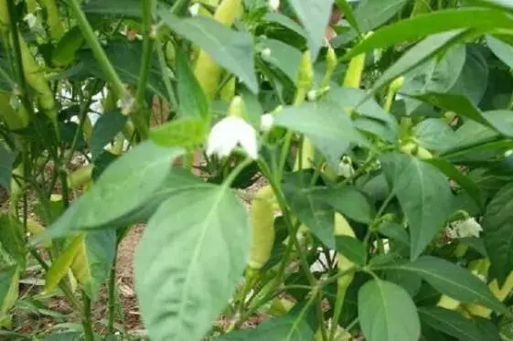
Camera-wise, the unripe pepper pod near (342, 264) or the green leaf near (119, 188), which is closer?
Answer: the green leaf
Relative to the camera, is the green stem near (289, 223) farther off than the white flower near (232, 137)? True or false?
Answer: true
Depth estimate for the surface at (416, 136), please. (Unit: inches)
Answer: 25.6 inches
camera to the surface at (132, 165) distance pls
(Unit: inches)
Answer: 20.1 inches
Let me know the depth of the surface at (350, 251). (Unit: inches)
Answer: 25.9 inches
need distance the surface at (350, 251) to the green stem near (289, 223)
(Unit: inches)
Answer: 2.2 inches
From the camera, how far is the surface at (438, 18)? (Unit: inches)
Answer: 20.3 inches
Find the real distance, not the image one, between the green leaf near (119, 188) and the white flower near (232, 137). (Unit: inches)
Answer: 2.1 inches
